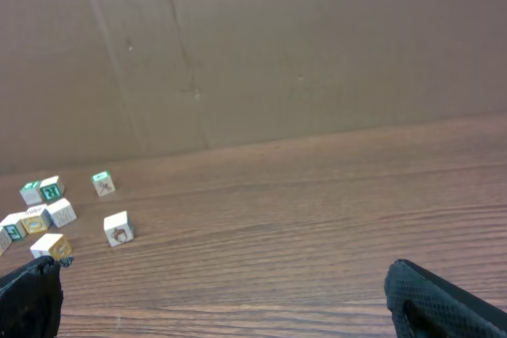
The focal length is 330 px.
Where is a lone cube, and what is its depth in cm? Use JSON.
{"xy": [115, 227], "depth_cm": 41.7}
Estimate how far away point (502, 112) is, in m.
0.543
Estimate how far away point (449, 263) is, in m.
0.298
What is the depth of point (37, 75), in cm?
64.5
